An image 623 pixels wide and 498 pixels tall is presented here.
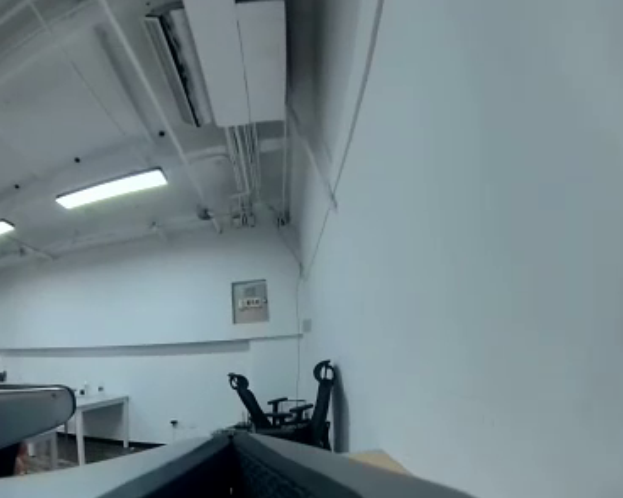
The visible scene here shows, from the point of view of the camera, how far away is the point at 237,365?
8.927ft

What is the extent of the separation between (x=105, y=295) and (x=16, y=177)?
1.942 meters

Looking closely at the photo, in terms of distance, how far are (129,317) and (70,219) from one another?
1615 mm

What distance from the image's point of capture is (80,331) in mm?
2485

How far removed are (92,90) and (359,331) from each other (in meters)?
2.404

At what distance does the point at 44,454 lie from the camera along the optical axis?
4.051ft

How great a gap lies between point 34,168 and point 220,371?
3253 millimetres

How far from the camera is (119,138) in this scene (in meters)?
2.034

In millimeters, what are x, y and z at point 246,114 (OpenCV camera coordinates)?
(-401, -949, 1726)

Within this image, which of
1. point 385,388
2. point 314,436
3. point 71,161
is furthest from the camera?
point 71,161

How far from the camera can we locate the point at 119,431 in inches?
82.21

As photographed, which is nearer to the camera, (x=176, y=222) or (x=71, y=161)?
(x=71, y=161)

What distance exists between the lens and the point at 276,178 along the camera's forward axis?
2.868m

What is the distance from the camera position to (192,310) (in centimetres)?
283.2

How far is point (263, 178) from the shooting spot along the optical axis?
282.8 cm

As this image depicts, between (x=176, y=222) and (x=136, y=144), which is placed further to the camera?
(x=176, y=222)

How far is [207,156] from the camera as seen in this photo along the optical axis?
230.3 centimetres

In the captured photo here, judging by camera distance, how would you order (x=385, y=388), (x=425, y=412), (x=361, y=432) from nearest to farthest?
(x=425, y=412)
(x=385, y=388)
(x=361, y=432)

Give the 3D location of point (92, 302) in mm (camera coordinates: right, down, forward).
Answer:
(-2992, 614, 2665)

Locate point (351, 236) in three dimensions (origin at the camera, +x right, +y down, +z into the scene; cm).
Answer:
(20.6, -6.7, 139.5)

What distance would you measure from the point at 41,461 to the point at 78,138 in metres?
3.472

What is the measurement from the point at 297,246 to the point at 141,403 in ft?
9.420

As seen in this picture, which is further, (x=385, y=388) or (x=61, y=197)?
(x=61, y=197)
